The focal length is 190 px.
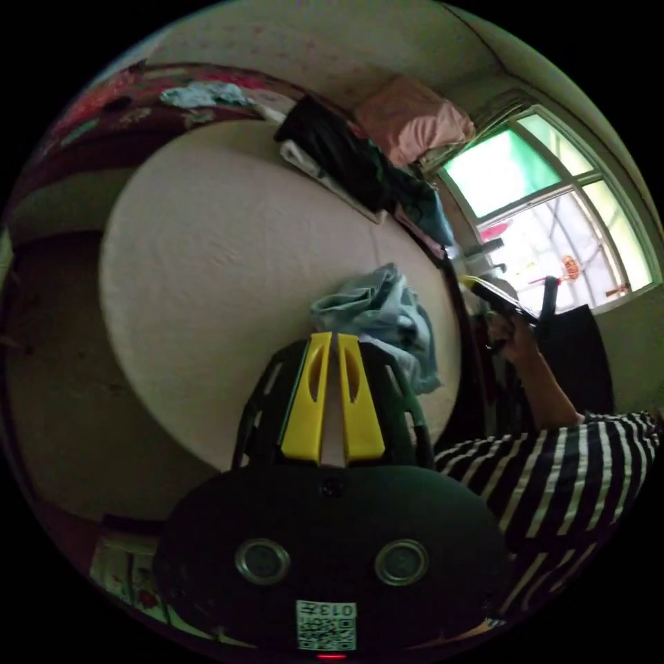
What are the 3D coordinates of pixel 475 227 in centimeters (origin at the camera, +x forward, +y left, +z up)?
(112.3, -107.3, 84.2)

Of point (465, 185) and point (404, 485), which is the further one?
point (465, 185)

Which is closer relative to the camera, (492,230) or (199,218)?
(199,218)

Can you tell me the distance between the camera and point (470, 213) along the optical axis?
1.13 metres

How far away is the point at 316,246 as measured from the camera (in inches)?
11.88

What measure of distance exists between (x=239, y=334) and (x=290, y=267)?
12.1 cm

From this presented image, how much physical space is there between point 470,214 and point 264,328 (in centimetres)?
175.3

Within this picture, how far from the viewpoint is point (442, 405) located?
1.478 feet

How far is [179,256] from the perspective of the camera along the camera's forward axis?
167 mm

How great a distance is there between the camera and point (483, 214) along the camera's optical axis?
43.18 inches

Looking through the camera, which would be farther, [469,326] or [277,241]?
[469,326]

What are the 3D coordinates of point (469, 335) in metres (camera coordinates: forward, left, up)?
(0.658, -0.525, 0.006)

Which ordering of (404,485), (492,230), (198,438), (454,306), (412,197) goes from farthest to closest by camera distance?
(492,230)
(454,306)
(412,197)
(198,438)
(404,485)

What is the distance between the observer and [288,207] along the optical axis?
0.935 ft

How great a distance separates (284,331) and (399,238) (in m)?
0.49

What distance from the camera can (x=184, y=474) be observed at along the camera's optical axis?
125 millimetres

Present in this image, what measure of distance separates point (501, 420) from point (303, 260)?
0.96 metres

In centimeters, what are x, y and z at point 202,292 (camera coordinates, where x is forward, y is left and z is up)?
(17.9, 14.6, 4.9)

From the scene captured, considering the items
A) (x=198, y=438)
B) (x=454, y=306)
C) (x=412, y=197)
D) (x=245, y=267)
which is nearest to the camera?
(x=198, y=438)

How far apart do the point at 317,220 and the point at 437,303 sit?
0.46 meters

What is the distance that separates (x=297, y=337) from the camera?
0.790 feet

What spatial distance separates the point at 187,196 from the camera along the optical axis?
0.18m

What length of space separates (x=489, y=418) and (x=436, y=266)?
660 mm
